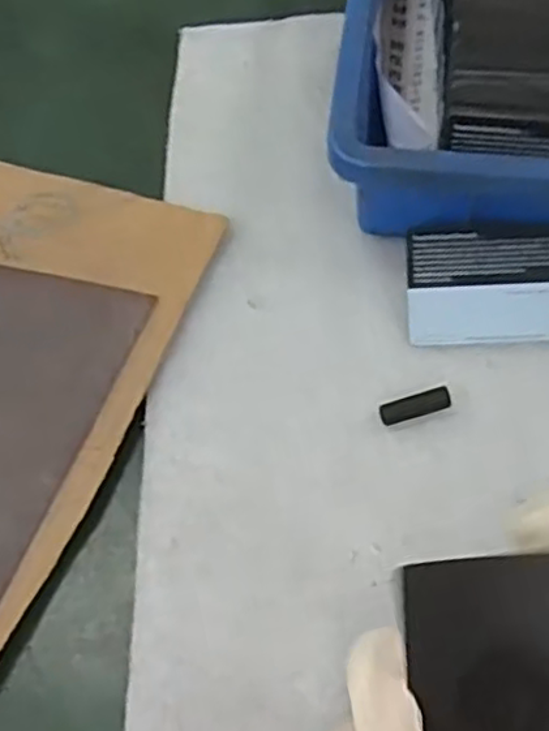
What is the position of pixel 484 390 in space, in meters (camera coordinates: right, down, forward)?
(0.093, 0.012, 0.344)

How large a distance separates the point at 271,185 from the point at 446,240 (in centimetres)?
9.7

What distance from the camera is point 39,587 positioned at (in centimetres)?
31.1

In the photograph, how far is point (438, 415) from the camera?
0.34 meters

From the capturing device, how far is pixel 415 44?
0.44 meters

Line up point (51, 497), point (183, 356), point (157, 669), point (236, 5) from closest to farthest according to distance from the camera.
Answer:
point (157, 669) < point (51, 497) < point (183, 356) < point (236, 5)

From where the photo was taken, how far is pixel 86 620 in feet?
1.00

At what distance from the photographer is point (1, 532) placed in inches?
12.60

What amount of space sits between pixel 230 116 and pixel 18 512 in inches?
9.20

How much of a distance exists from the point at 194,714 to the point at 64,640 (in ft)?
0.20

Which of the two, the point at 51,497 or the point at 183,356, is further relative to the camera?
the point at 183,356

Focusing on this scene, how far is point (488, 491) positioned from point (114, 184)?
24.0 cm

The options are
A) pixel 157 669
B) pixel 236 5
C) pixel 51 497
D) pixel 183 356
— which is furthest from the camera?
pixel 236 5

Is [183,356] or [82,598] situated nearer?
[82,598]

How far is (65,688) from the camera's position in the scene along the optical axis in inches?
11.52

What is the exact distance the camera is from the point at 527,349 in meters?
0.35

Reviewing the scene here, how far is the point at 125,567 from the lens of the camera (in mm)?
316

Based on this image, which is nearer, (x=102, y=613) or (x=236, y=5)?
(x=102, y=613)

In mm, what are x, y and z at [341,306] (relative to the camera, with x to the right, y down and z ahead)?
(31, -26, 368)

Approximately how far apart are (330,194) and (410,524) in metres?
0.17

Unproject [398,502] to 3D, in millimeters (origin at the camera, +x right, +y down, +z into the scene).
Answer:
(52, 58, 322)

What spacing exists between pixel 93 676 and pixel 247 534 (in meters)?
0.08

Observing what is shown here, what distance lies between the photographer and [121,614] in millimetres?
307
